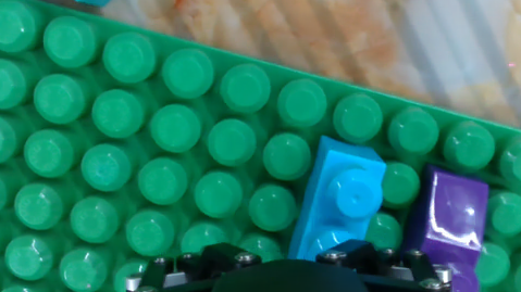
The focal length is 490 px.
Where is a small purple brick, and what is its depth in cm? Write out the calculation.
Position in the image: (451, 216)
Edges: (404, 233), (482, 241)
Apparent span = √((482 - 404)² + (241 - 233)²) = 78 px
Physical span ≈ 4.1 cm
Distance = focal length × physical span / apparent span = 490 × 4.1 / 78 = 25.8 cm
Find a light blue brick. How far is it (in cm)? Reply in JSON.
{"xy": [336, 197], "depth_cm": 23.6}
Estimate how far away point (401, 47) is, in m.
0.302
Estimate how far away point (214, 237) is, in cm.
27.8
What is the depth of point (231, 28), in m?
0.298
